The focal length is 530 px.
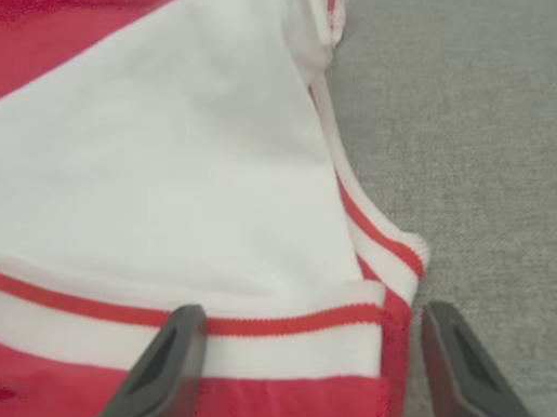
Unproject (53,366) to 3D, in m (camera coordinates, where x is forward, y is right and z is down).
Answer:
(0.110, -0.047, 0.033)

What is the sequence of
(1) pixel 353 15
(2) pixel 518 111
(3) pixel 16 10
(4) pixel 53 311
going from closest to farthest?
(4) pixel 53 311 → (2) pixel 518 111 → (1) pixel 353 15 → (3) pixel 16 10

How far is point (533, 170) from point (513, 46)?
0.07 metres

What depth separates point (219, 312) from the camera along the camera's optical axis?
0.11m

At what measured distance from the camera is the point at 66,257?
124 millimetres

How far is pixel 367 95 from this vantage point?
0.18 meters

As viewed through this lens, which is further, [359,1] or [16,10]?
[16,10]

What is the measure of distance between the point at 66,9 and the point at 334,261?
0.694 ft

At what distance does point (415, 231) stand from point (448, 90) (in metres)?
0.06

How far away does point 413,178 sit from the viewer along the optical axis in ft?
0.47

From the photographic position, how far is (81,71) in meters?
0.14

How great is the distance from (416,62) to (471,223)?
0.08 metres

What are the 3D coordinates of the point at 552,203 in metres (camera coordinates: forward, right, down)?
(0.129, 0.067, -0.001)

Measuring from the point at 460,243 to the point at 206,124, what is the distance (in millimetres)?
68

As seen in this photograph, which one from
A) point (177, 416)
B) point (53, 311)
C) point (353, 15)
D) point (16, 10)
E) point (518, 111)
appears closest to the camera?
point (177, 416)

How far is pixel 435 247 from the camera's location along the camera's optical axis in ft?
0.41

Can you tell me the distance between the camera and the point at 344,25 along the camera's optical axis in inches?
8.43

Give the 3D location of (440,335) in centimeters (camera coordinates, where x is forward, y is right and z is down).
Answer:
(9.1, 2.9, 2.2)

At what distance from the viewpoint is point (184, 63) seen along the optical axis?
0.14 metres

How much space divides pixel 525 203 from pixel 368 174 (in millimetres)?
41

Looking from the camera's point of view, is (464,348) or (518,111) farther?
(518,111)

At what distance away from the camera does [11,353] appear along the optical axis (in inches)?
4.53

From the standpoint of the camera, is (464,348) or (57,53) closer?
(464,348)
